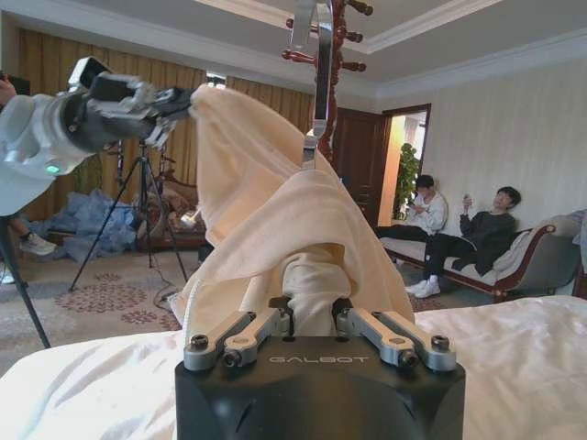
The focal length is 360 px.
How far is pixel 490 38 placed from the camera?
334.3 cm

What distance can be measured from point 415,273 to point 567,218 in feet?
5.79

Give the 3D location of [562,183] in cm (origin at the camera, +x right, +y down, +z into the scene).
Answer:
(244.1, -34.8, 316.3)

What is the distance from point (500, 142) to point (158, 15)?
3773 mm

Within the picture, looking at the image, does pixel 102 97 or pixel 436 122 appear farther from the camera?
pixel 436 122

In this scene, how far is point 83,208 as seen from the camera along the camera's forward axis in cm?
350.9

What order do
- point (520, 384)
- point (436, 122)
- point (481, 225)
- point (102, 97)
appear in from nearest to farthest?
point (102, 97) < point (520, 384) < point (481, 225) < point (436, 122)

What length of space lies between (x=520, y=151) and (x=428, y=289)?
65.13 inches

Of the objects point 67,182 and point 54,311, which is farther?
point 67,182

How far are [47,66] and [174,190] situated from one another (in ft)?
6.30

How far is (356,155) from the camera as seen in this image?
17.242 ft

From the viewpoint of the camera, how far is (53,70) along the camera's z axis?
12.994 feet

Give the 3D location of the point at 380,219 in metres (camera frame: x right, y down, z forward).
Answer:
(1.418, -0.049, 5.580)

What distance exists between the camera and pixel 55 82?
13.068 ft

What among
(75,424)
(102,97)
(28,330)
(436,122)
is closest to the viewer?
(102,97)

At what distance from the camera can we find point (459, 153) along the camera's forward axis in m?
4.13

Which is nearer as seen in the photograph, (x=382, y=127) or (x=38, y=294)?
(x=38, y=294)

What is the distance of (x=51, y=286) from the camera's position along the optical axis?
8.360ft

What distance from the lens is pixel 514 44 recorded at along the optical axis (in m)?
3.43

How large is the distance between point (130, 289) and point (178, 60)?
119.93 inches

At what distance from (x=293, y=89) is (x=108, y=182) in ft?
9.64

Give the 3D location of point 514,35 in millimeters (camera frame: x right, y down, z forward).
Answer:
(2063, -1720, 3250)

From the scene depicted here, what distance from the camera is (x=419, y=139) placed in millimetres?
4867
